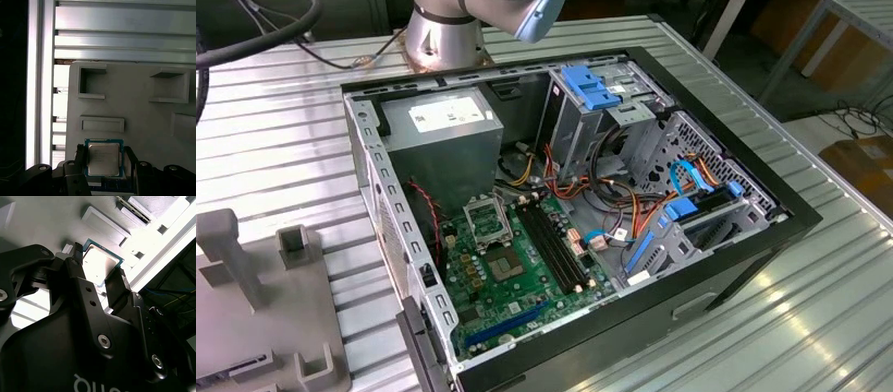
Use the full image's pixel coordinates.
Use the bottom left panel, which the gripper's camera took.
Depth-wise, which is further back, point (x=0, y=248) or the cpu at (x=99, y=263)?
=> point (x=0, y=248)
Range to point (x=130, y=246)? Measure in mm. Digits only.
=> 210
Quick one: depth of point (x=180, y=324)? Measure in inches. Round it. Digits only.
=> 62
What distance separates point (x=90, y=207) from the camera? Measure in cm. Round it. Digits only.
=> 16
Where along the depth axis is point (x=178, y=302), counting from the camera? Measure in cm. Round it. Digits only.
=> 139
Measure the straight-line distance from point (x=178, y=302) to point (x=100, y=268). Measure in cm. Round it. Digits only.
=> 139
